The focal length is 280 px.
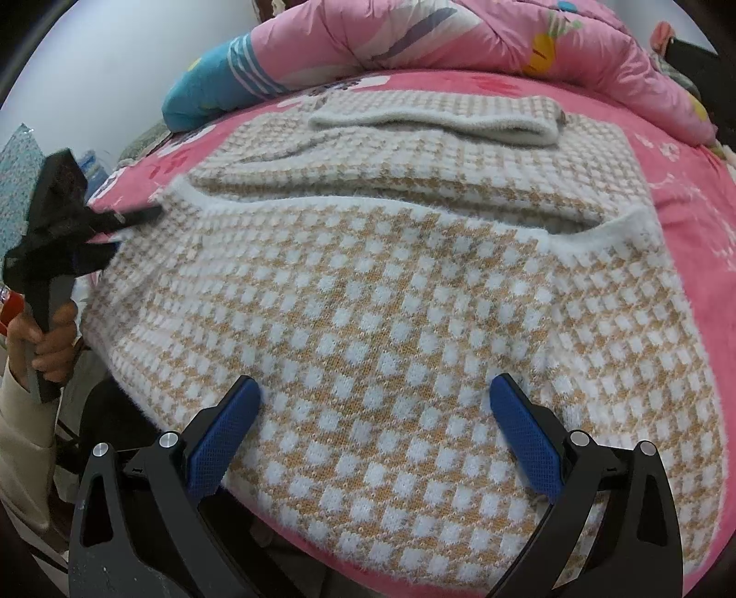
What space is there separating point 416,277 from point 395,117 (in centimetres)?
15.5

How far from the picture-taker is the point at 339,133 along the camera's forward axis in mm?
189

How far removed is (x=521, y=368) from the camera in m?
0.097

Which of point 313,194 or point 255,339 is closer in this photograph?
point 255,339

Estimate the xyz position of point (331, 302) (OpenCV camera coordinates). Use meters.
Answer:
(-0.018, 0.000, 0.117)

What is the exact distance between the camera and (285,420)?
99 mm

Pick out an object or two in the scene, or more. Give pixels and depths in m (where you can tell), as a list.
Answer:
- sleeve (437,122): 0.182 m
- pink bedspread (690,183)
- sweater (391,299): 0.113 m

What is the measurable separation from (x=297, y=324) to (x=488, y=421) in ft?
0.281

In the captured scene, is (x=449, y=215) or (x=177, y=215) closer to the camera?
(x=449, y=215)

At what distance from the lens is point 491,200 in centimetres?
12.8

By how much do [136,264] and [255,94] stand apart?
61.8cm

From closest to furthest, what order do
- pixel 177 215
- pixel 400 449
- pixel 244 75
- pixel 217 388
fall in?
pixel 400 449
pixel 217 388
pixel 177 215
pixel 244 75

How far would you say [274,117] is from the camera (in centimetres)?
25.1

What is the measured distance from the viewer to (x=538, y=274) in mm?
109

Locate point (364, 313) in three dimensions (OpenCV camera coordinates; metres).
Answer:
(-0.005, 0.005, 0.112)

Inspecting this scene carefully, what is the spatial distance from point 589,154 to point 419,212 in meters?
0.146

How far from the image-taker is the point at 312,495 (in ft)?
0.271

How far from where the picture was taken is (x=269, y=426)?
0.323 feet
